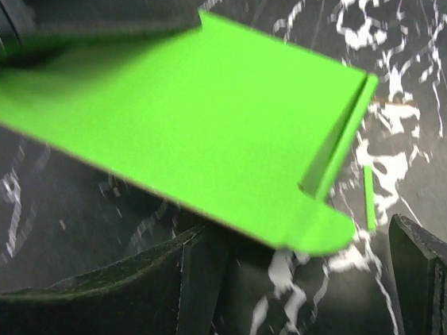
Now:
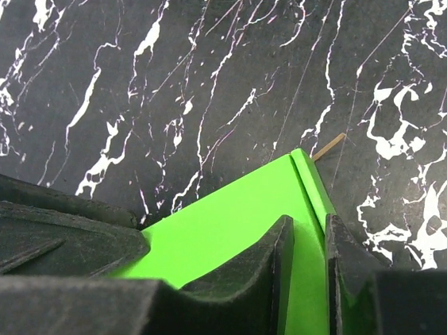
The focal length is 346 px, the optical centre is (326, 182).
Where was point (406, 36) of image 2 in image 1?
out of view
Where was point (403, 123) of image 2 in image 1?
[368, 20]
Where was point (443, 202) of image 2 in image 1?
[405, 81]
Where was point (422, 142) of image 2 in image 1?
[384, 36]
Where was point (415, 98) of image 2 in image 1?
[376, 4]
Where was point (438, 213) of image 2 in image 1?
[401, 89]
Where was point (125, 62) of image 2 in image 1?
out of view
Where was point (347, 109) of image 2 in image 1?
[317, 8]
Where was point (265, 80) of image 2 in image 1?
out of view
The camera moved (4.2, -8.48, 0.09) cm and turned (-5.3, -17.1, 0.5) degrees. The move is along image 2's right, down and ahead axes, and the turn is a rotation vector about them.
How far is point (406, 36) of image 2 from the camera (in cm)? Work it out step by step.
Same point in image 1: out of view, so can't triangulate
Estimated depth: about 18.8 cm
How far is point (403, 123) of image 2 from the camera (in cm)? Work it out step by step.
Same point in image 1: (368, 20)
Lens distortion: small
With the camera's turn undone = (368, 20) rotated by (5.3, 17.1, -0.5) degrees = (484, -39)
Disparity in y = -39 - 123 = -162 px
Pixels from centre = -39 - 182 = -221 px
Depth = (focal length * move down - pixels from centre * move ahead) / disparity = (346 * (-8.48) - (-221) * 0.09) / (-162) = (-2934.08 - (-19.89)) / (-162) = -2914.19 / (-162) = 18.0 cm
